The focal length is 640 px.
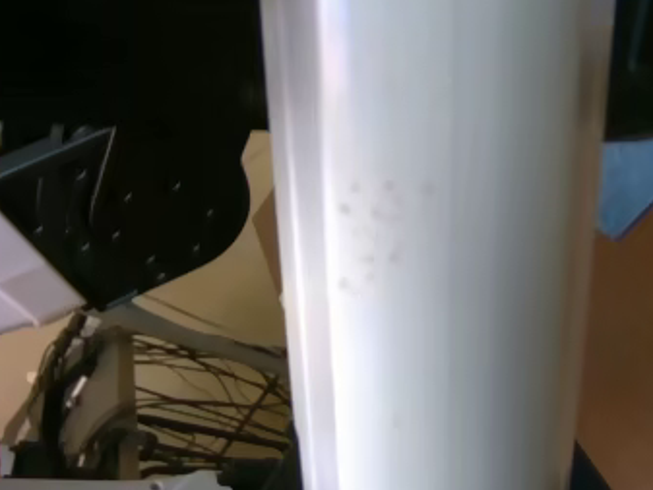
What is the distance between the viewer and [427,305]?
0.186 ft

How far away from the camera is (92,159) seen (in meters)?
0.198

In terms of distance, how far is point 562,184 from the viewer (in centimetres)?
5.4

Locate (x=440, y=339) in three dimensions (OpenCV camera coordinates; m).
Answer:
(0.011, 0.009, 0.057)

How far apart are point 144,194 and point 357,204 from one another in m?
0.160

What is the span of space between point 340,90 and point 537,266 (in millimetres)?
23

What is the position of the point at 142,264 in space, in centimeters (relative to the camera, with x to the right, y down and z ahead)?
(-5.8, 0.6, 21.8)

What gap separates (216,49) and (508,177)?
0.222 feet

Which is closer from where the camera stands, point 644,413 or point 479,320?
point 479,320

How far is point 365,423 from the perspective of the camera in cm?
6.3

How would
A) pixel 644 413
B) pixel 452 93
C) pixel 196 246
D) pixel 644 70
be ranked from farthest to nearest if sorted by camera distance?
pixel 644 413 → pixel 196 246 → pixel 644 70 → pixel 452 93

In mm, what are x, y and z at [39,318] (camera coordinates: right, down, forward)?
(-92, 24, 226)

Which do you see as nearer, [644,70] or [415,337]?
[415,337]

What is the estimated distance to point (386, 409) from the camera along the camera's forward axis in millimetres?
61

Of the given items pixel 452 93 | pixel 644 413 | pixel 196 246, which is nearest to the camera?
pixel 452 93

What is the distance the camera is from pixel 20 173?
19.9 centimetres

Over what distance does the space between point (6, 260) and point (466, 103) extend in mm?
196

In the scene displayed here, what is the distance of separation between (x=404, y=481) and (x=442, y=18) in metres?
0.044

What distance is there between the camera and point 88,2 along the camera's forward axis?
95 mm

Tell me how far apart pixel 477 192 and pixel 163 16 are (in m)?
0.067

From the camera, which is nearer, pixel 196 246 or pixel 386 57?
pixel 386 57

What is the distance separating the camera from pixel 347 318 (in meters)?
0.060

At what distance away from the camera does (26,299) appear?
22.2 centimetres
